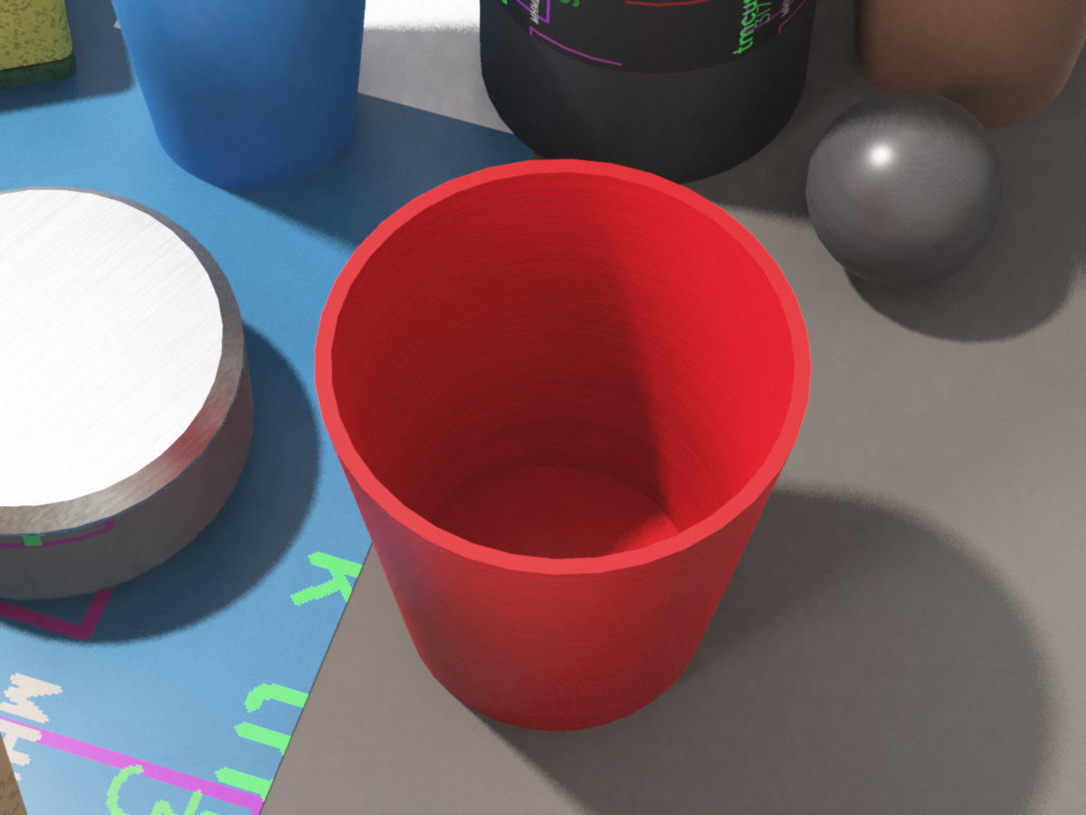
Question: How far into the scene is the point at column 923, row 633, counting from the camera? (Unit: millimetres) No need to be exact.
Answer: That's 594 millimeters.

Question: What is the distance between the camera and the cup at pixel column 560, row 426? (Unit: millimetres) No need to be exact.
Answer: That's 601 millimeters.

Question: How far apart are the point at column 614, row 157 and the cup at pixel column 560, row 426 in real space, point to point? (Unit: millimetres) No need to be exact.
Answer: I'd say 76 millimeters.

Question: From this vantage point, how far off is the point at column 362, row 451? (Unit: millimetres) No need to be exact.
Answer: 545 millimeters or so.

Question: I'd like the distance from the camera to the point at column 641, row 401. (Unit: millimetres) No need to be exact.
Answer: The camera is 588 millimeters from the point at column 641, row 401.

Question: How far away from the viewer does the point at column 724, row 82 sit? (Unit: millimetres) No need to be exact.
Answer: Roughly 628 millimeters.

